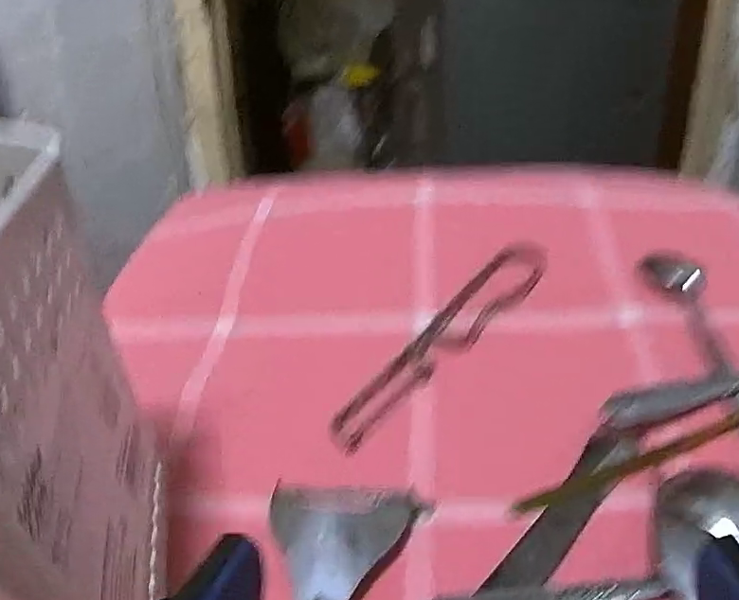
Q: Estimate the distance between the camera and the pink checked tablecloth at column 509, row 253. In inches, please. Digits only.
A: 12.3
